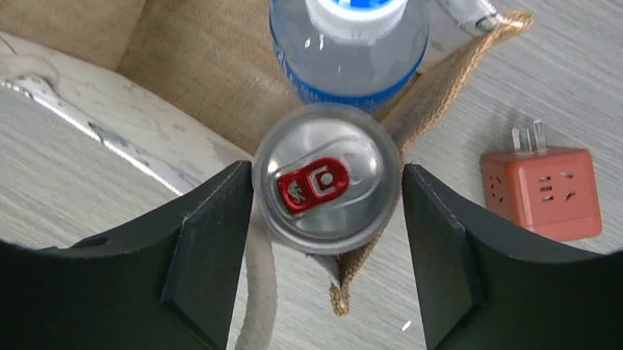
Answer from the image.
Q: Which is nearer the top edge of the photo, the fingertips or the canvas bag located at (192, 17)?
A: The canvas bag located at (192, 17) is nearer the top of the photo than the fingertips.
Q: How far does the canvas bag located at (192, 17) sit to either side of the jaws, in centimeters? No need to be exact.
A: Should be 10 centimeters left.
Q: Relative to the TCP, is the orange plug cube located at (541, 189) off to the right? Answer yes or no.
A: yes
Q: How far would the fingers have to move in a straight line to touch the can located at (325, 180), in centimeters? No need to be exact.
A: 1 centimeter, roughly.
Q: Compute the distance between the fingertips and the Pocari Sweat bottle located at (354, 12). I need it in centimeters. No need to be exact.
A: I estimate 7 centimeters.
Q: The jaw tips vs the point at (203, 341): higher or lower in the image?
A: The jaw tips are higher in the image.
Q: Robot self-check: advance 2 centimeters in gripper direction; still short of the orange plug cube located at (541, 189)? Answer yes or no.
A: yes
